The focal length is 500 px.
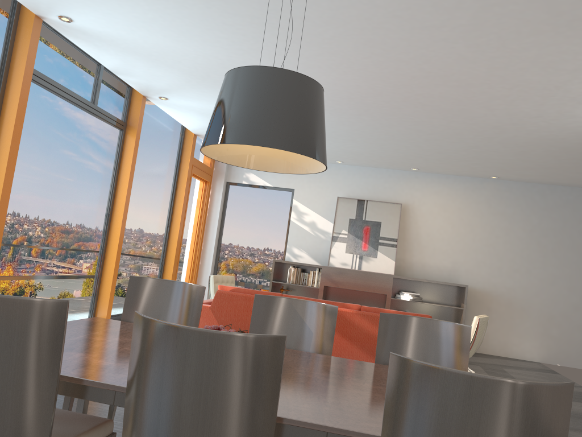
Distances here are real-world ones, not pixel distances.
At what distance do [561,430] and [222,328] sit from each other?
1.35m

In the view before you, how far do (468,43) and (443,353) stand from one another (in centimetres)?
270

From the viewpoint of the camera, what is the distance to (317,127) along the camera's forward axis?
2111 mm

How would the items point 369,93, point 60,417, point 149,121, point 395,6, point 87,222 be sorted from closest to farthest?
point 60,417 < point 395,6 < point 369,93 < point 87,222 < point 149,121

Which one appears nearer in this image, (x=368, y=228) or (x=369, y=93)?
(x=369, y=93)

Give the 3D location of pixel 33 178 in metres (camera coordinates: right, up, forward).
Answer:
(-2.68, 0.37, 5.26)

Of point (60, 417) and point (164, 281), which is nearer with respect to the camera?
point (60, 417)

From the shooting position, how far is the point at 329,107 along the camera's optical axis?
634cm

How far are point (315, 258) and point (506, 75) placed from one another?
18.4 feet

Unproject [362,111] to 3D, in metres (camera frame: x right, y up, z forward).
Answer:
(0.90, 1.29, 6.32)

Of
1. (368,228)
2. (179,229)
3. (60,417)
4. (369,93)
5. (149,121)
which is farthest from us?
(368,228)

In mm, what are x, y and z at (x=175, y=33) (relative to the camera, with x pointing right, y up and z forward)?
(-1084, 1700, 4745)

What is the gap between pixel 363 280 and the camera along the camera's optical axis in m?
8.79

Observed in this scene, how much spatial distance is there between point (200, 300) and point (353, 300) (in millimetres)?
6190

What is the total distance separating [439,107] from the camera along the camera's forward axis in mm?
5802

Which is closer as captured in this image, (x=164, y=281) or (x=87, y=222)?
(x=164, y=281)

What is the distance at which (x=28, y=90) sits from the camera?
4.76 metres

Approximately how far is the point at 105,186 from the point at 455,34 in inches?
184

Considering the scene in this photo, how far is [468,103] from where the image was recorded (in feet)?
18.3

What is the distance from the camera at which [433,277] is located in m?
9.25

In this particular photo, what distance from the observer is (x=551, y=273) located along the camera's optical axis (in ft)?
29.3

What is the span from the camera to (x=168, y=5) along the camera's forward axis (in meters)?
4.21

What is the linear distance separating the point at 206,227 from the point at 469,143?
5.23 metres
